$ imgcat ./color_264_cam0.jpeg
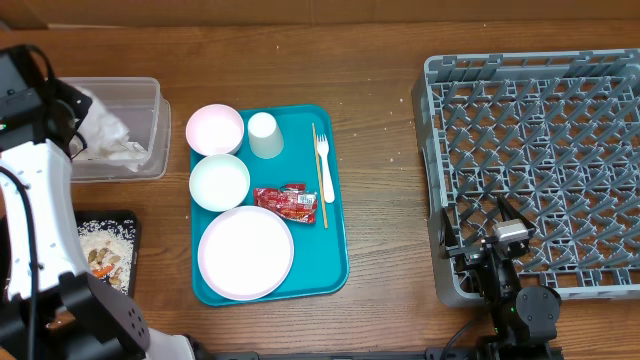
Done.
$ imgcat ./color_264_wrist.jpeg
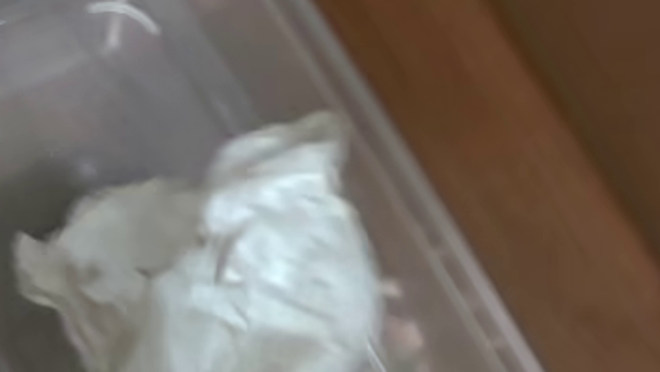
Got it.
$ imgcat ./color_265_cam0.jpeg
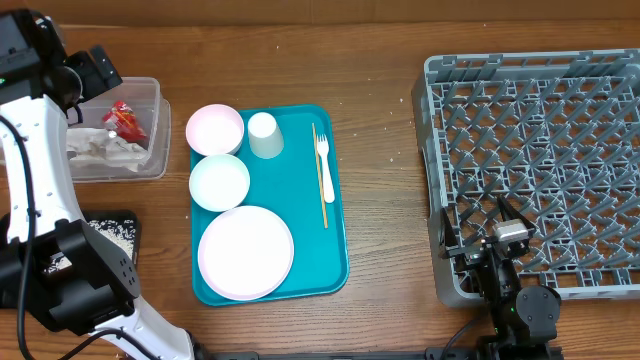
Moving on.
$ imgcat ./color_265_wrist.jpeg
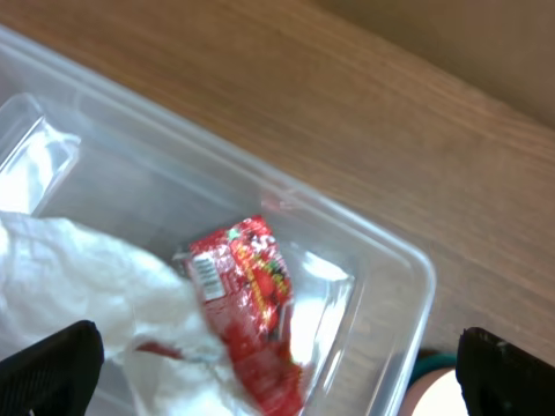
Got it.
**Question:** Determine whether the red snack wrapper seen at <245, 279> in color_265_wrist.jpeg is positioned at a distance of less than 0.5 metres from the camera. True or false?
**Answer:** true

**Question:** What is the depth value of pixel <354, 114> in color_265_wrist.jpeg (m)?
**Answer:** Roughly 0.348 metres.

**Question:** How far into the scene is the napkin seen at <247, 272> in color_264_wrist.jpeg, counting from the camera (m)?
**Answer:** The camera is 0.110 metres from the napkin seen at <247, 272> in color_264_wrist.jpeg.

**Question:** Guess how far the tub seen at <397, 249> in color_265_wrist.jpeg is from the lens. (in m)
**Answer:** 0.221 metres.

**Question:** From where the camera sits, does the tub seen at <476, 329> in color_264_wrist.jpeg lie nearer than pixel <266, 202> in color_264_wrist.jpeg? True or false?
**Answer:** false

